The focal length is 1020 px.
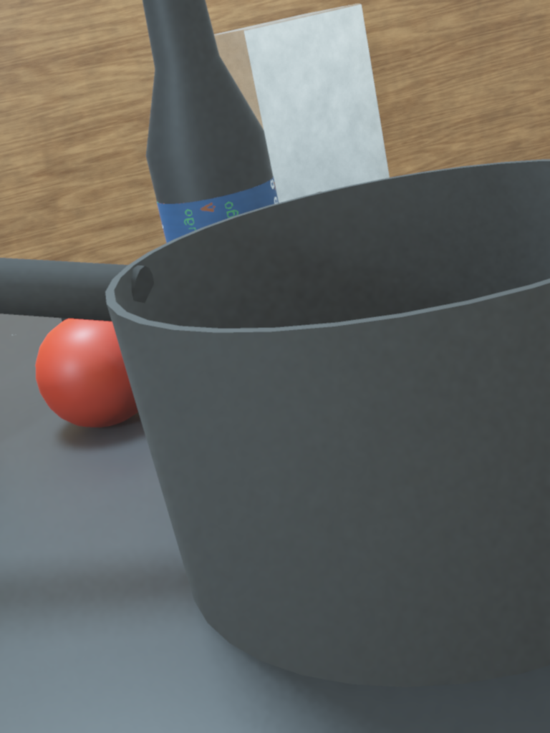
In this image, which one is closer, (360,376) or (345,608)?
(360,376)

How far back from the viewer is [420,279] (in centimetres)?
45.4

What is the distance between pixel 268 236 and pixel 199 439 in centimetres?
15.8

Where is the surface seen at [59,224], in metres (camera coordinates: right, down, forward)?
(-0.606, -0.400, 2.875)

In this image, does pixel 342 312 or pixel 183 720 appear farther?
pixel 342 312

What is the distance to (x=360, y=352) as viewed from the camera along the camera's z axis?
0.864ft

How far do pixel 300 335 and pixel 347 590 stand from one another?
0.079 metres

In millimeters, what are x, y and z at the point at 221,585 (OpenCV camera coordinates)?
(-17, 71, 329)

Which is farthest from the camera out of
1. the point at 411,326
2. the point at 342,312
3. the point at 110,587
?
the point at 342,312

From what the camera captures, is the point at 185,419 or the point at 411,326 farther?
the point at 185,419

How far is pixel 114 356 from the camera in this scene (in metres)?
0.526

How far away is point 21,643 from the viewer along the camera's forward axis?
36.7 cm

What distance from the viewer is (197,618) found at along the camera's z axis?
0.360 m

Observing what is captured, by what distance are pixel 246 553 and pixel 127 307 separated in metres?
0.106

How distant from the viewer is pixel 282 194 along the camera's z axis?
8.635 ft

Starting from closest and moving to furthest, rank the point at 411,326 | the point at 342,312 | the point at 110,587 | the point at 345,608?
the point at 411,326 → the point at 345,608 → the point at 110,587 → the point at 342,312

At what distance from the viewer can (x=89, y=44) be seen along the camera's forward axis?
2.772 metres

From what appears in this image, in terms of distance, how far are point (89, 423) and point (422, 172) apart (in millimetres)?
221

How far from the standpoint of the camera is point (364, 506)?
0.281 m

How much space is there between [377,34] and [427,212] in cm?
272.5

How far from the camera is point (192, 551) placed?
1.115 ft

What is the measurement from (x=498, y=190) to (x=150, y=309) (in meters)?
0.155

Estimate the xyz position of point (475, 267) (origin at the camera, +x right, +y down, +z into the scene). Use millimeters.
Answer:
(87, -43, 445)
